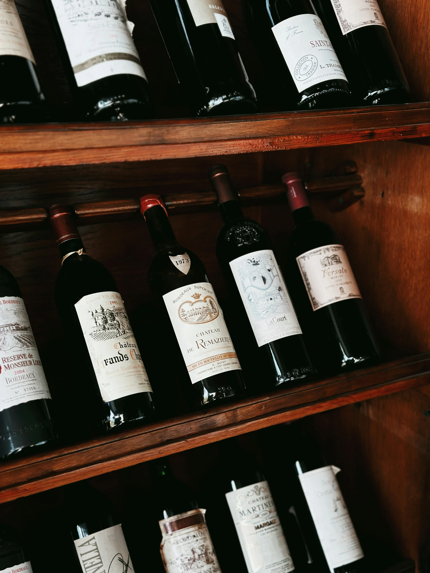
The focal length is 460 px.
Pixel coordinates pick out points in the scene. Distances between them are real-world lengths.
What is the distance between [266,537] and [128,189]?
78cm

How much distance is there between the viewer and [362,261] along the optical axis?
45.2 inches

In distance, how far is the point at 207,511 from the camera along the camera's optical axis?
3.37 ft

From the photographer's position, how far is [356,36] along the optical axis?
0.90 m

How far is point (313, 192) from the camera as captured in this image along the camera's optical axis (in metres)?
1.12

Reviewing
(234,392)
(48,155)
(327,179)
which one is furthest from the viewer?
(327,179)

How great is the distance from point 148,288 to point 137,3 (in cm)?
67

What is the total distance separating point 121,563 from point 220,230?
0.64m

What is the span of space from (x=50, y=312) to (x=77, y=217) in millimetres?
239

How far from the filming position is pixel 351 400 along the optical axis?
0.85 m

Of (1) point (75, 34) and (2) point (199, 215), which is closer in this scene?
(1) point (75, 34)

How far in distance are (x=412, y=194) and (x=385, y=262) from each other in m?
0.17

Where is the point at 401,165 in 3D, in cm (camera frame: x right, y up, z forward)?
(41, 27, 103)

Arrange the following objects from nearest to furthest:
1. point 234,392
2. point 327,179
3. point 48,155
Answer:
point 48,155 → point 234,392 → point 327,179

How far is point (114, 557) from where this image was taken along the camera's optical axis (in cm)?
75

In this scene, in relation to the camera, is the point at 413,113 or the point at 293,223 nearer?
the point at 413,113

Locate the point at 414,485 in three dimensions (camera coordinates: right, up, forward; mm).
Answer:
(441, -438, 1023)

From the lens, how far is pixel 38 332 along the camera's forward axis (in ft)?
3.25

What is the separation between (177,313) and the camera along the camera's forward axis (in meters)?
0.79

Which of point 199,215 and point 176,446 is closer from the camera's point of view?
point 176,446

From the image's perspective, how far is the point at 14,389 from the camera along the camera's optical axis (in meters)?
0.68

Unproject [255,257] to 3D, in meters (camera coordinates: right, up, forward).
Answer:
(0.07, 0.05, 0.86)

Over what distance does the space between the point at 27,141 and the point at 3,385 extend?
0.35 meters
